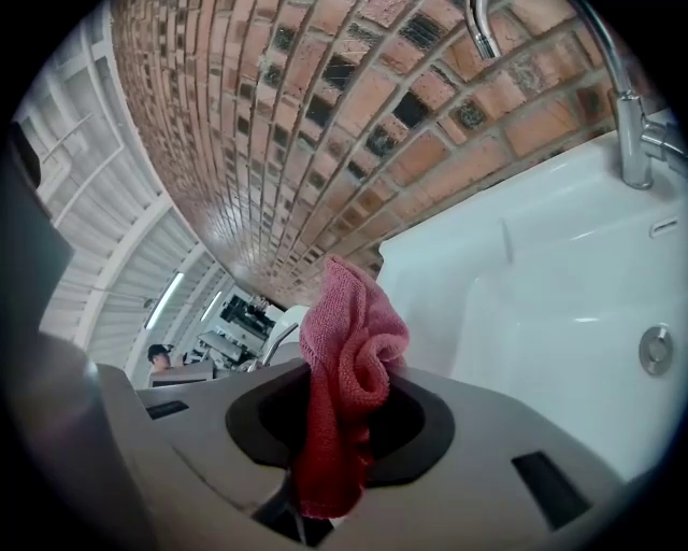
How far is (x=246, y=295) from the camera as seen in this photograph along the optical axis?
342.6 cm

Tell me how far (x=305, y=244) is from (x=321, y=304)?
59.3cm

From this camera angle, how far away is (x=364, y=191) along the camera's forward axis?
1.090ft

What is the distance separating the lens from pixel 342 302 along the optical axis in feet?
0.34

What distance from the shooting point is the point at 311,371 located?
90mm

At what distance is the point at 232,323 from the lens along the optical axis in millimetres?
3309

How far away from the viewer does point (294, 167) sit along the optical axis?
35.5 cm

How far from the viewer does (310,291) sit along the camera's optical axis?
4.140 feet

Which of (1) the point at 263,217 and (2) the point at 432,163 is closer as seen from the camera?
(2) the point at 432,163

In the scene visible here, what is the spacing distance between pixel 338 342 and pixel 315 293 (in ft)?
3.80

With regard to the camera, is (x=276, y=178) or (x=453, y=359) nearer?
(x=453, y=359)

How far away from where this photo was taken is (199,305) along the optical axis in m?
3.11

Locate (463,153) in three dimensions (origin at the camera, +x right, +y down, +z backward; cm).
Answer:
(18.7, -18.8, -18.1)

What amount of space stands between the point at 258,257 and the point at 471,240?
1.28 metres

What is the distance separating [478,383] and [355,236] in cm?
43.5

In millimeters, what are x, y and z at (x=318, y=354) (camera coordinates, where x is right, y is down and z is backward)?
(-14, 48, -94)

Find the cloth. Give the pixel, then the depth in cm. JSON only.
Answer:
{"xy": [345, 370], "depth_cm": 8.5}

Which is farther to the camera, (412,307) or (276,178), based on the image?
(276,178)
